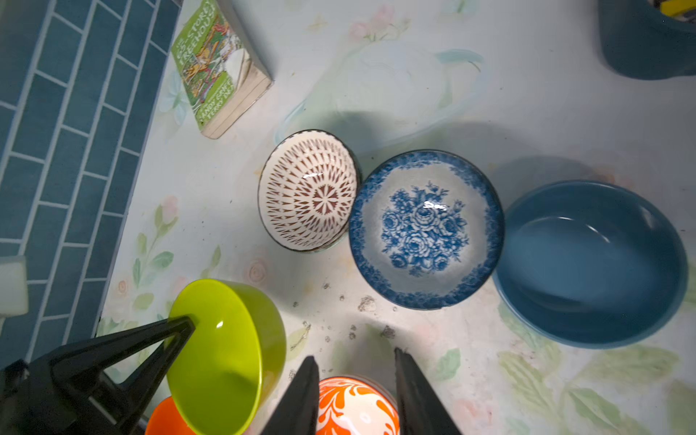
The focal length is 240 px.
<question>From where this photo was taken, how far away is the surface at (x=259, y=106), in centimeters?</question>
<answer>38.0 centimeters.</answer>
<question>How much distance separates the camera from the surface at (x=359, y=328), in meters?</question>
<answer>0.278 meters.</answer>
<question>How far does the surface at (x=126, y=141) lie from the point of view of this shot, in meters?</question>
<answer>0.483 meters.</answer>
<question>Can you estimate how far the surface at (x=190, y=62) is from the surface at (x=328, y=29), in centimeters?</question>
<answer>23.7 centimeters.</answer>
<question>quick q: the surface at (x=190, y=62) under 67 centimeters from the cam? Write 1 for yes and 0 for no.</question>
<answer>1</answer>
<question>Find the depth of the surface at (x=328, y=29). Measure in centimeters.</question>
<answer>35.2 centimeters.</answer>
